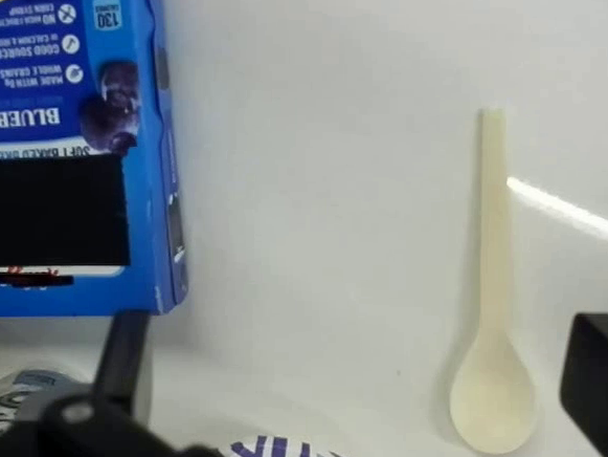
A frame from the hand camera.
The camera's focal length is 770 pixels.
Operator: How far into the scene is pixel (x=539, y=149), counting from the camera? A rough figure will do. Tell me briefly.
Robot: The camera sees pixel (x=539, y=149) at a depth of 33 centimetres.
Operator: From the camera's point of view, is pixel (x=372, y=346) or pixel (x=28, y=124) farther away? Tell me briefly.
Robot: Comparing pixel (x=372, y=346) and pixel (x=28, y=124), the more distant object is pixel (x=372, y=346).
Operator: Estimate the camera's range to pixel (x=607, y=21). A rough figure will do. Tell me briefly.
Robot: Pixel (x=607, y=21) lies at roughly 31 centimetres from the camera.
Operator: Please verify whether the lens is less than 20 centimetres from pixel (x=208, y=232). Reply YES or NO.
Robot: NO
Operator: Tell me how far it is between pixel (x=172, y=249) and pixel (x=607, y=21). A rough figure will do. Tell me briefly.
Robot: A straight line from pixel (x=172, y=249) to pixel (x=607, y=21) would be 19 centimetres long.
